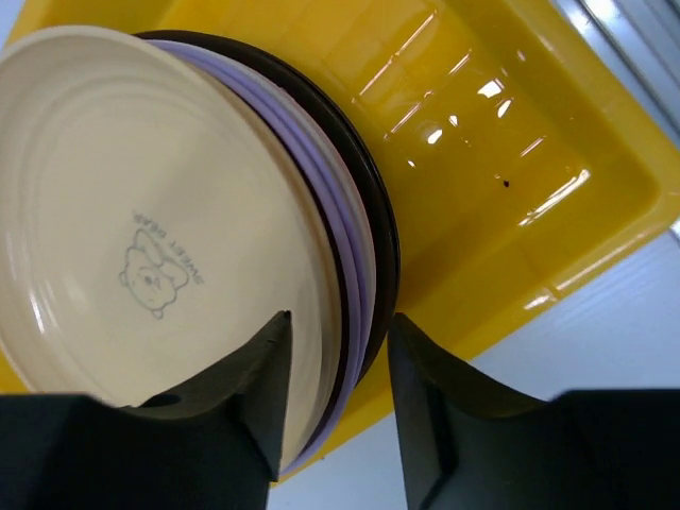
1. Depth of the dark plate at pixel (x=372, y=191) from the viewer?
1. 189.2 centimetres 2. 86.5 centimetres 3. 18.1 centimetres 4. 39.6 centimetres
3
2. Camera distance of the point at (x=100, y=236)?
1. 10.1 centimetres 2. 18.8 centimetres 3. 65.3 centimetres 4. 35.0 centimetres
2
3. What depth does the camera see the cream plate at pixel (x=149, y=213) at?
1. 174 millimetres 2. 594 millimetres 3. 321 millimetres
1
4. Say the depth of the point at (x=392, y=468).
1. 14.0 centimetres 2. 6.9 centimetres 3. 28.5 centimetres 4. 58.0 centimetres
3
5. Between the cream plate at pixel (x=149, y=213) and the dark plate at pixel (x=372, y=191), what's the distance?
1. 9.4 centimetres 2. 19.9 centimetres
1
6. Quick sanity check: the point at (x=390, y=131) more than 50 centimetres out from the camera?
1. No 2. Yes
1
